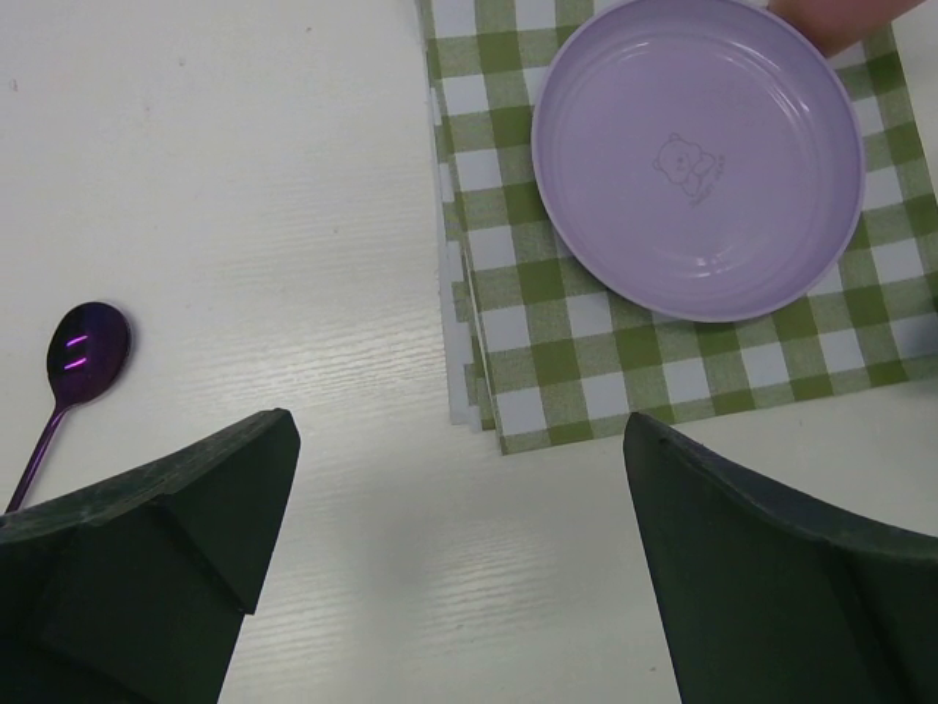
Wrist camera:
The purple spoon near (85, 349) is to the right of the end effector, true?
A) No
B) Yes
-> A
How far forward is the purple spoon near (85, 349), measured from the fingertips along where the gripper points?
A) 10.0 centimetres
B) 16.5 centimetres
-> A
